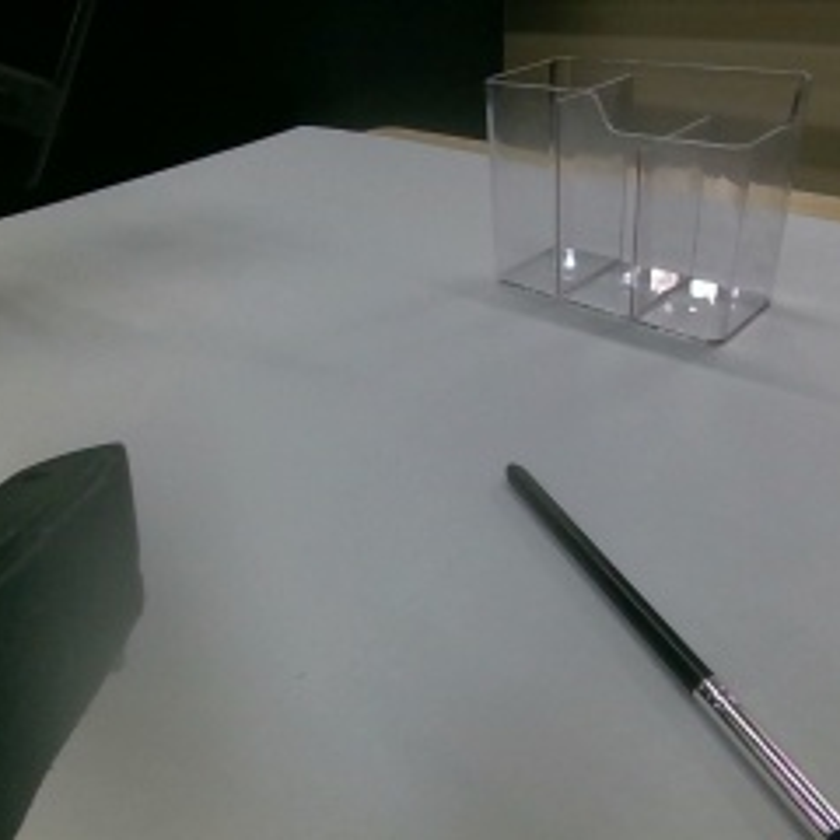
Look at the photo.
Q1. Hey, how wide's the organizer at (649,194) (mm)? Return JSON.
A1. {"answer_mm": 131}

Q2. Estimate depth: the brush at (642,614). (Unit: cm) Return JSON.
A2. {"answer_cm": 20.4}

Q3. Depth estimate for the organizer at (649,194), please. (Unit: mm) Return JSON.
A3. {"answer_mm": 312}

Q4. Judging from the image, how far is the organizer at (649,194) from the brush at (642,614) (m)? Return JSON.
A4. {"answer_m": 0.183}

